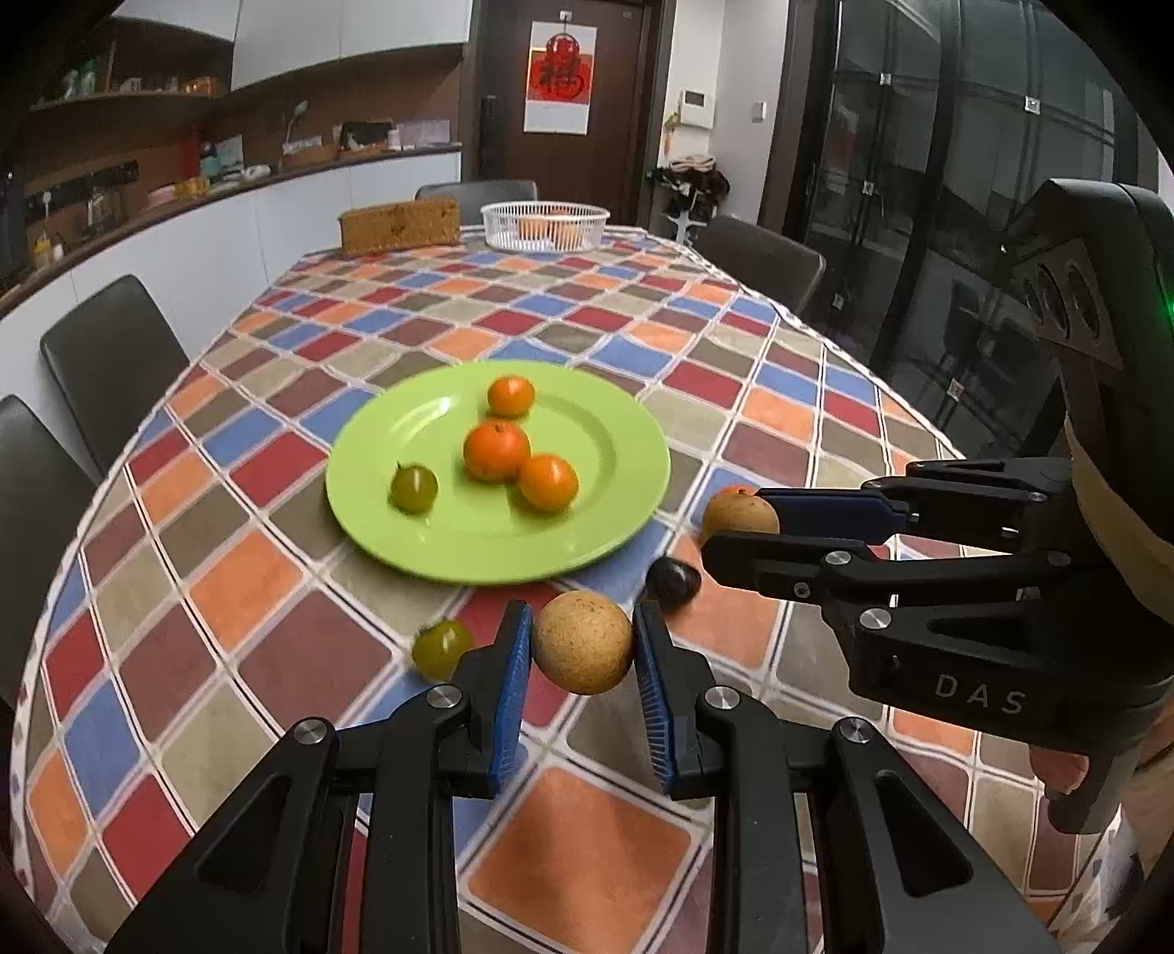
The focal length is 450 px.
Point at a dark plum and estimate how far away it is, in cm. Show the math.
Location: (671, 578)
Edges: (652, 563), (690, 602)
Apparent size = √((690 − 652)² + (602 − 563)²) = 54 px
Physical size ≈ 2.7 cm
Distance = focal length × physical size / apparent size = 450 × 2.7 / 54 = 22.5 cm
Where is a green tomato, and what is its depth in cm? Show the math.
Location: (412, 489)
Edges: (405, 514), (423, 465)
Apparent size = √((423 − 405)² + (514 − 465)²) = 52 px
Physical size ≈ 2.9 cm
Distance = focal length × physical size / apparent size = 450 × 2.9 / 52 = 25.1 cm
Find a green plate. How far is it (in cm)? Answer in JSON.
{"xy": [623, 469], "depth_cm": 28.1}
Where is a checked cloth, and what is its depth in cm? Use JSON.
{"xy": [309, 411], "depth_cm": 33.2}
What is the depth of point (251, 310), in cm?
54.5
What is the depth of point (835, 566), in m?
0.102
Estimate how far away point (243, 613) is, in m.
0.192
